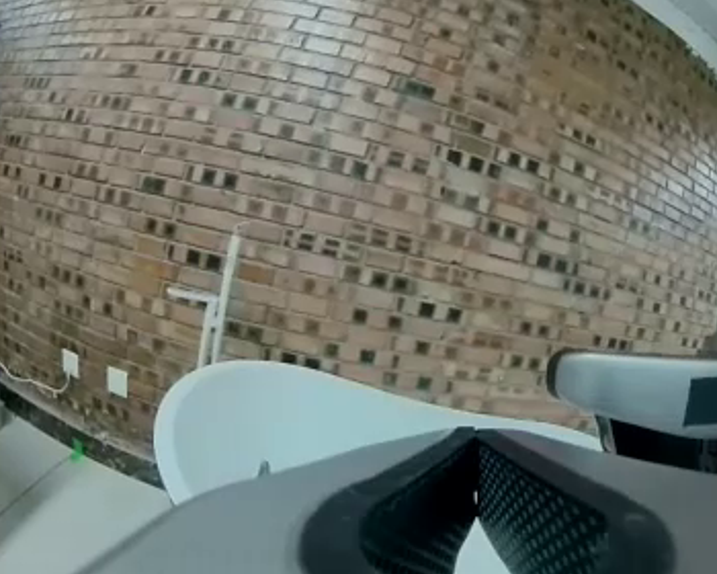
Query: What depth would a depth sensor at the camera report for the point at (x=334, y=46)? No need to be exact.
Result: 34 inches.
Query: distance camera the point at (x=507, y=279)
No need to be exact.
Result: 36 inches.
Query: how far between the point at (x=507, y=279) and the point at (x=638, y=193)
No need to be exact.
Result: 27 inches.
